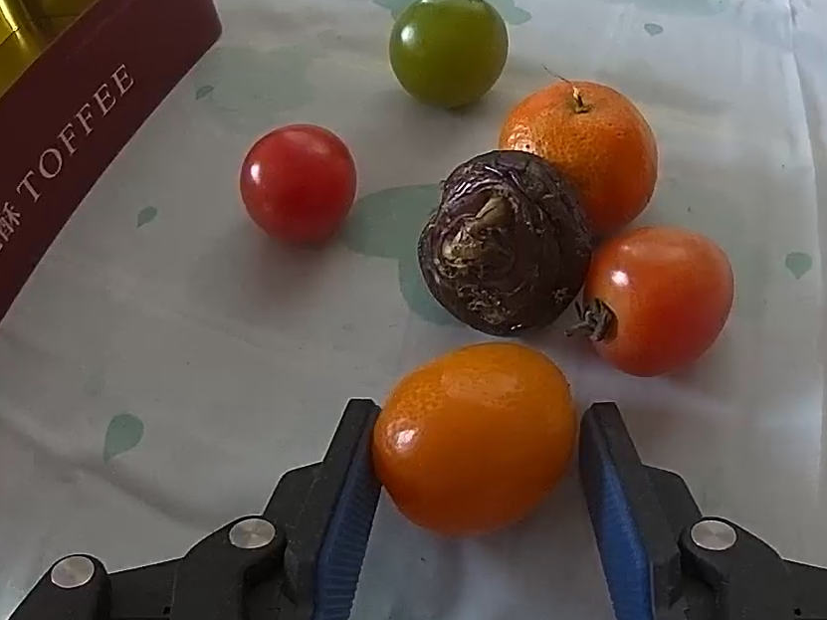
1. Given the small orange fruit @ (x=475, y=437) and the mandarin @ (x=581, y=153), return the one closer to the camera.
I'd say the small orange fruit.
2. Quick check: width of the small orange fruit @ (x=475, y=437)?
It measures about 3.7 centimeters.
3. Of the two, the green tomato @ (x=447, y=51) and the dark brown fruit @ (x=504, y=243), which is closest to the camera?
The dark brown fruit is nearer the lens.
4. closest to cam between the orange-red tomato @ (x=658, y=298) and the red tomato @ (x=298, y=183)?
The orange-red tomato, I think.
